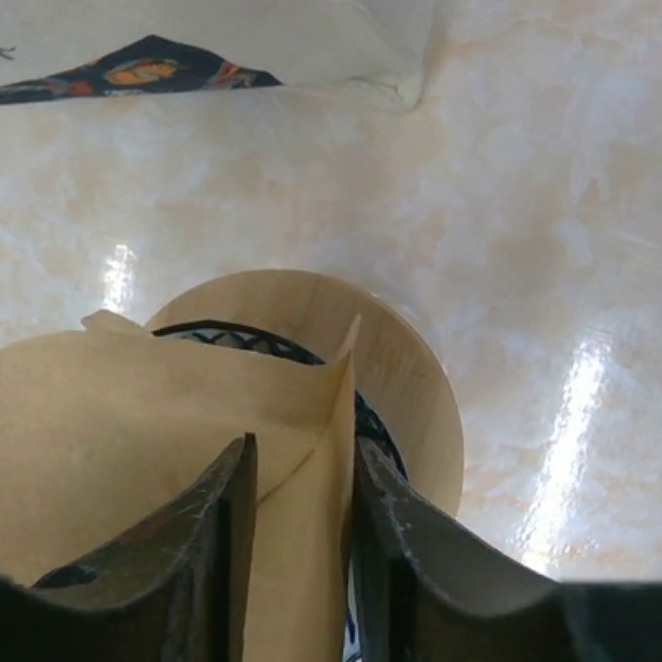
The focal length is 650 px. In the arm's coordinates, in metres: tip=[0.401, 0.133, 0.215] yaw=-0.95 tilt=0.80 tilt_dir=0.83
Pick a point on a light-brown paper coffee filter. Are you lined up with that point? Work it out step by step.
Light-brown paper coffee filter: at (78, 430)
Where the gripper would land if it went straight down: (302, 449)
Offset right in the picture: about -0.048 m
Offset up in the picture: about 0.005 m
Picture right, in the arm's axes = (cos(yaw), sin(yaw)) = (cos(-0.95), sin(-0.95)) = (0.582, -0.813)
Picture up, in the arm's axes = (-sin(yaw), cos(yaw)) = (0.813, 0.582)
Move = offset right * picture right + offset up * picture up = -0.048 * (0.582, -0.813) + 0.005 * (0.813, 0.582) = (-0.024, 0.042) m
New position = tip + move = (0.401, 0.133) + (-0.024, 0.042) = (0.377, 0.175) m
Distance to move = sqrt((-0.024)^2 + 0.042^2) = 0.048 m
Lined up (within 0.02 m)? 0.048 >= 0.02, so no
